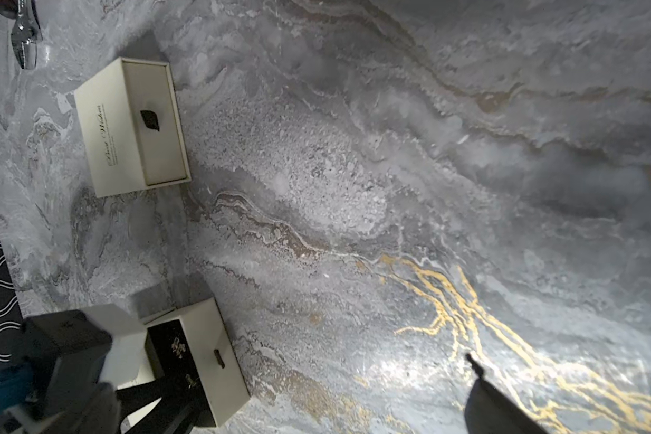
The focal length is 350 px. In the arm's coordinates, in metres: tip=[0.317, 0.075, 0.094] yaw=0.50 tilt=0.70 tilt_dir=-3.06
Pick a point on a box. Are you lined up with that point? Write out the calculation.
Box: at (126, 103)
Where the gripper would land, going straight down: (416, 286)
Gap right in the picture ≈ -0.177 m
Gap up in the picture ≈ 0.079 m
Picture right, in the arm's axes = (cos(yaw), sin(yaw)) = (cos(0.50), sin(0.50)) = (0.878, 0.479)
Picture up, in the arm's axes = (-sin(yaw), cos(yaw)) = (-0.479, 0.878)
Move = gap right × picture right + gap up × picture up = -0.177 × (0.878, 0.479) + 0.079 × (-0.479, 0.878) = (-0.193, -0.015) m
New position = tip + move = (0.317, 0.075) + (-0.193, -0.015) = (0.124, 0.060) m
Distance to move = √((-0.193)² + (-0.015)²) = 0.194 m
Lined up (within 0.02 m)? 0.194 ≥ 0.02, so no
